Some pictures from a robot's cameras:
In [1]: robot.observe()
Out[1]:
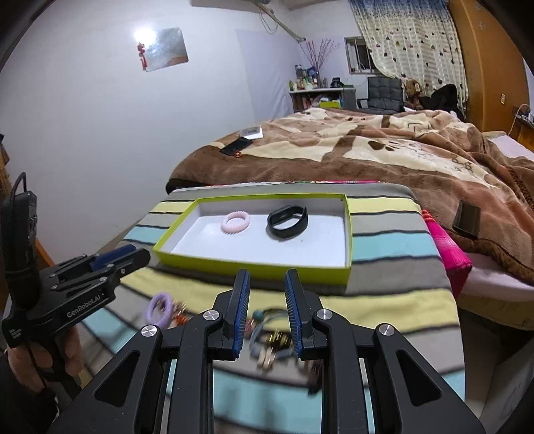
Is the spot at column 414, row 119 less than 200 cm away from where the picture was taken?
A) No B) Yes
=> B
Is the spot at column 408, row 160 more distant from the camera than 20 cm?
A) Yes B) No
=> A
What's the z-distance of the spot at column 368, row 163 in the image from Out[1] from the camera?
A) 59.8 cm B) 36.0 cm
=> A
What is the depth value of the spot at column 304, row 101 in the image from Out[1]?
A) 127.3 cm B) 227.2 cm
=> B
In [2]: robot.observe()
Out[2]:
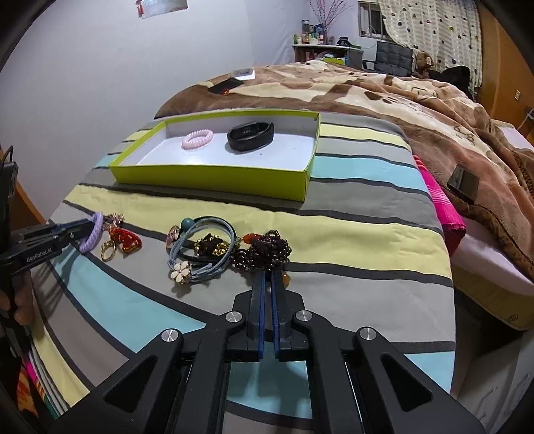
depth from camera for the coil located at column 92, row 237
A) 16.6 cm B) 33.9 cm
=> A
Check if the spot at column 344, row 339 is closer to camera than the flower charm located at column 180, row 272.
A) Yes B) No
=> A
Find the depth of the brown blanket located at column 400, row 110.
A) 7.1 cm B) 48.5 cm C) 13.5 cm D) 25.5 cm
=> B
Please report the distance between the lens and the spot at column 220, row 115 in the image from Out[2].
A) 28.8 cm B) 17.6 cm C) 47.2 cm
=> A
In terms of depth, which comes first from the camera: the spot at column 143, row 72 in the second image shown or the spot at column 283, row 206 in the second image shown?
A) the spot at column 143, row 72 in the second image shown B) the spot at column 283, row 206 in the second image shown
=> B
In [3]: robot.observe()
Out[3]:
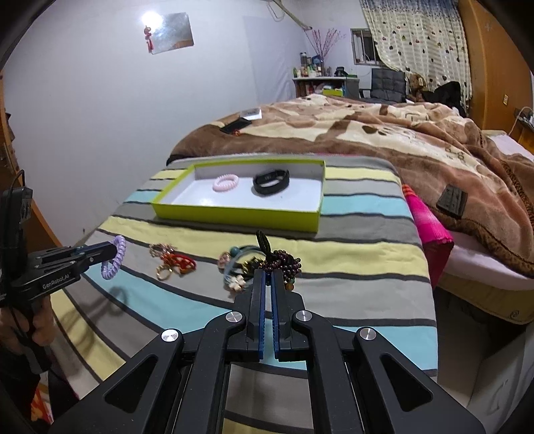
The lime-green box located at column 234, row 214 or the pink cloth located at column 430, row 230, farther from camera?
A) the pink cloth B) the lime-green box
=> A
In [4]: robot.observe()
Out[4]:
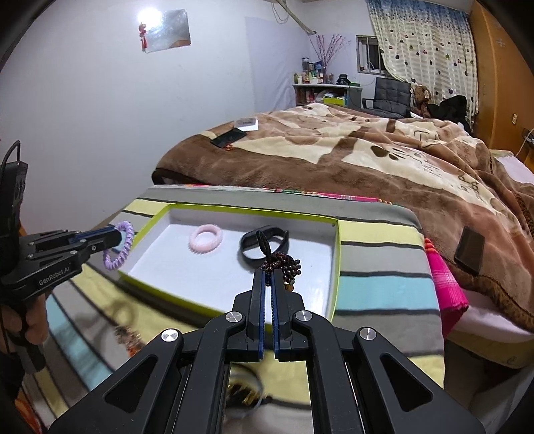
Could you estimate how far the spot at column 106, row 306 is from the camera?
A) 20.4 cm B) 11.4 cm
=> A
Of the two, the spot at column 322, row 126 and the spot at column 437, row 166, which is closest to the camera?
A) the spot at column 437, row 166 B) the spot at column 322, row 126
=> A
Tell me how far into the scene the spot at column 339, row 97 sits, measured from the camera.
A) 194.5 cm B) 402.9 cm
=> A
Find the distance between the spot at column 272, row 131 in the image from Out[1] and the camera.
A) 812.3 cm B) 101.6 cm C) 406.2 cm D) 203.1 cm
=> B
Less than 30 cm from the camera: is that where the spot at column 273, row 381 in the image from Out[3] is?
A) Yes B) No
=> A
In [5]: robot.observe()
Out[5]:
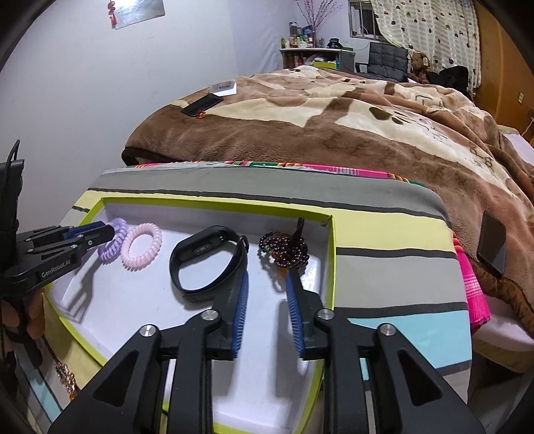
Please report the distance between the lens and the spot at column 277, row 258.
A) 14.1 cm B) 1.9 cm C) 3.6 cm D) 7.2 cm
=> A
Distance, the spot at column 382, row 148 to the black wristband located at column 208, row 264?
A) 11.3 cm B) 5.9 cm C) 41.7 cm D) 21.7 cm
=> C
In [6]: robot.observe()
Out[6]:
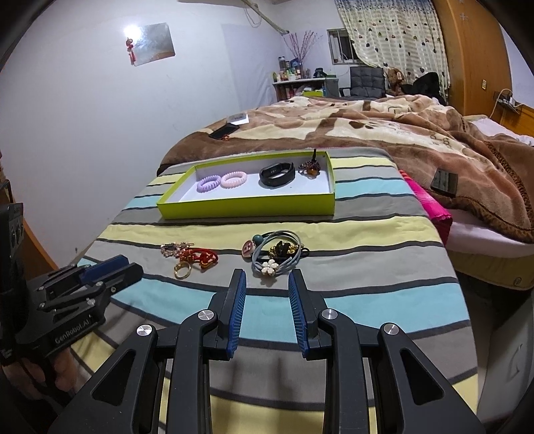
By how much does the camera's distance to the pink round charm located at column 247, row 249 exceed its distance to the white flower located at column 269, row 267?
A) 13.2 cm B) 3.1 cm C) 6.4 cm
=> B
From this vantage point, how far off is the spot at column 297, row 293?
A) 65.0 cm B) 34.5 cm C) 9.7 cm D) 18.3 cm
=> C
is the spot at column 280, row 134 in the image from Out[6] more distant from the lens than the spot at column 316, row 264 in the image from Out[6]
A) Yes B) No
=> A
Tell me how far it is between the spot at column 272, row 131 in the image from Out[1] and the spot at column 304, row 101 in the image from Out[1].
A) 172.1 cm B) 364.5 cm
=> A
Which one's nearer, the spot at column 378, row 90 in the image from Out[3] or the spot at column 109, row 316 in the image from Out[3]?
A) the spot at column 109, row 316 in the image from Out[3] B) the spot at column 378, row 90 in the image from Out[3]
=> A
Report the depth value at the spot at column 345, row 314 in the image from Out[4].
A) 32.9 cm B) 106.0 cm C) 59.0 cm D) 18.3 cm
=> D
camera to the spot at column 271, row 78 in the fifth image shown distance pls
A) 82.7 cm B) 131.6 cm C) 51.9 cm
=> A
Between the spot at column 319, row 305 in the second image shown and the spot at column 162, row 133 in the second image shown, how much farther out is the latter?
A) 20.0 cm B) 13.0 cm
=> A
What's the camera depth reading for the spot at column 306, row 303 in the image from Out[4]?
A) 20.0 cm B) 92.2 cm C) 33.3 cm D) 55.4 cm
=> A
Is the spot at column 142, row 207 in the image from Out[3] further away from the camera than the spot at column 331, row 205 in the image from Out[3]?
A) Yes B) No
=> A
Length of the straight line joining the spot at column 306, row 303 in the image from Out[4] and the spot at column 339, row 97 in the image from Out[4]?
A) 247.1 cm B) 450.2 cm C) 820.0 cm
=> A
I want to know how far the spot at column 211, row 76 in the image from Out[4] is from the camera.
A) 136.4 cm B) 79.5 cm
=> A
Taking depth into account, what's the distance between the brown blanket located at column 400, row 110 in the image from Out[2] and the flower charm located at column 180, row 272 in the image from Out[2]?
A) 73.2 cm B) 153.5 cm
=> A
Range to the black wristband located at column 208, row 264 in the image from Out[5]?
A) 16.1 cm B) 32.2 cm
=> A
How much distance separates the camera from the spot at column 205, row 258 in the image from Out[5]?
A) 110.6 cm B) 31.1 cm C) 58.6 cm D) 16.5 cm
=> D
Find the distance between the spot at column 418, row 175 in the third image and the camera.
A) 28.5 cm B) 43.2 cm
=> B
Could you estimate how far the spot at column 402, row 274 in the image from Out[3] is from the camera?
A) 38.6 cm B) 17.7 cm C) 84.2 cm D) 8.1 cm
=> B
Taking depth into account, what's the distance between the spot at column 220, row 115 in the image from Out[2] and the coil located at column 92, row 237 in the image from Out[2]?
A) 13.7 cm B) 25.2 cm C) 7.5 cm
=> B
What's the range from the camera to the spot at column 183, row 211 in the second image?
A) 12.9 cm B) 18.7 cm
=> B
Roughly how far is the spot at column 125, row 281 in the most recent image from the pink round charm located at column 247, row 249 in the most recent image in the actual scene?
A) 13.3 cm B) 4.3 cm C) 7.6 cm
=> A
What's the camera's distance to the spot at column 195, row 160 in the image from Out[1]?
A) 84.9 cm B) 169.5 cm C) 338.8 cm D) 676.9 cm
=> A
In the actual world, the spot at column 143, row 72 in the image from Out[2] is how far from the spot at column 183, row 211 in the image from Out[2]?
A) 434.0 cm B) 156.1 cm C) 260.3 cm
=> B
